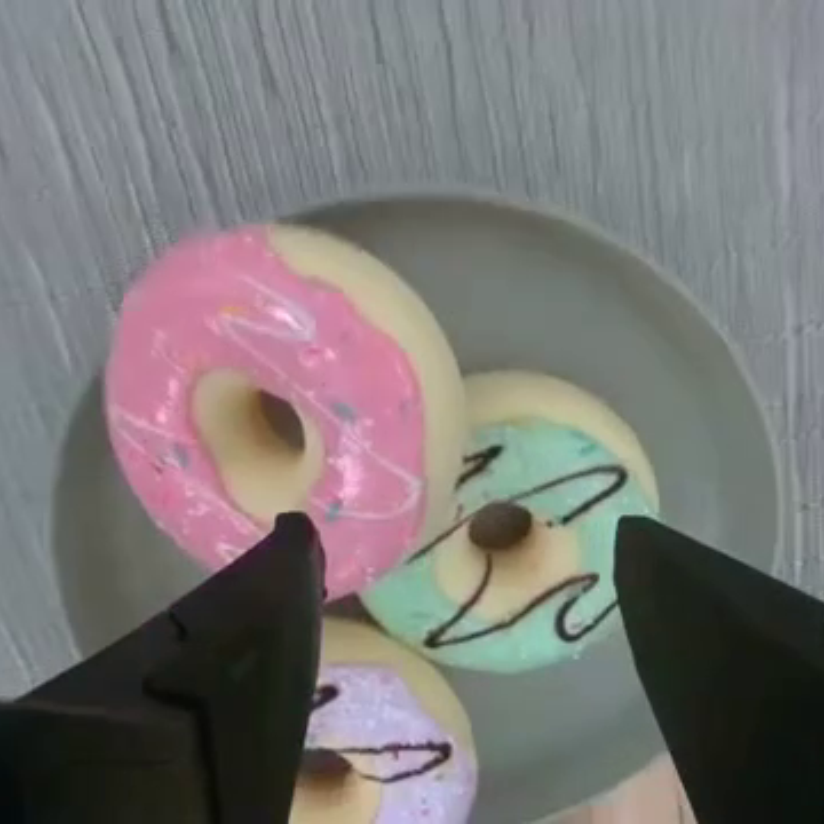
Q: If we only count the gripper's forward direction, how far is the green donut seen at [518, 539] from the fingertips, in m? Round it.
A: About 0.08 m, forward only.
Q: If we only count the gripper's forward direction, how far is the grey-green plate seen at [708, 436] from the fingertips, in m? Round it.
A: About 0.10 m, forward only.
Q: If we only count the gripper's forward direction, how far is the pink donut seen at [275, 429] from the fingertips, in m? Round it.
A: About 0.05 m, forward only.
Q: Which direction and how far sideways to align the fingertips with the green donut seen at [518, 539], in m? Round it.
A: Around 0.02 m right.
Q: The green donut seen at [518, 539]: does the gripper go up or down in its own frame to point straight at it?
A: For pointing at the green donut seen at [518, 539], the required vertical shift in the gripper frame is down.
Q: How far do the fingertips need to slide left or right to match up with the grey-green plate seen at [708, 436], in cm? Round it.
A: For the grey-green plate seen at [708, 436]: 8 cm right.
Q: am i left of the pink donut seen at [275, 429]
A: no
